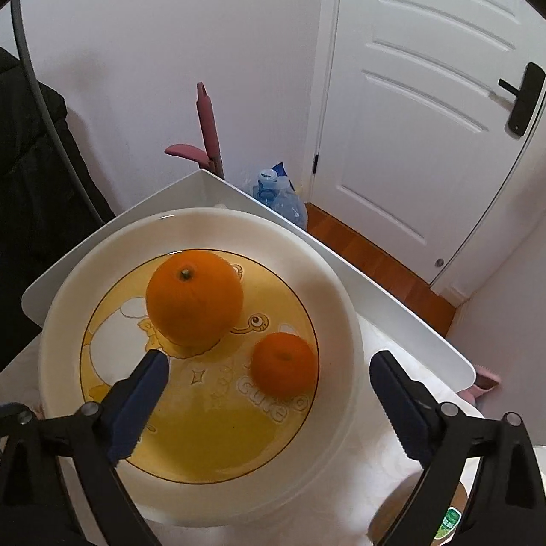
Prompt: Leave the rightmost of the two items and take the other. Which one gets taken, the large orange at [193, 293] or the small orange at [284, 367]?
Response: the large orange

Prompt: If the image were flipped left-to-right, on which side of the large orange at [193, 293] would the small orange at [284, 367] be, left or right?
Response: left

